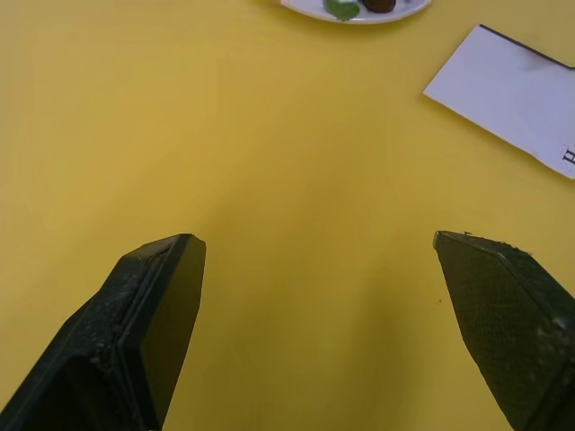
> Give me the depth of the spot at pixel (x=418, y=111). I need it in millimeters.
185mm
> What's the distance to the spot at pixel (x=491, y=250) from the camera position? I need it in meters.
0.077m
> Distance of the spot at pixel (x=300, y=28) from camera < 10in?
yes
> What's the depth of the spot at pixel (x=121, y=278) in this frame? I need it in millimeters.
69mm
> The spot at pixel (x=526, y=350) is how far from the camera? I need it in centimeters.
6.3cm
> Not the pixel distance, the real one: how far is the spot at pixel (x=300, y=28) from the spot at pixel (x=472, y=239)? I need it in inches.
6.6in
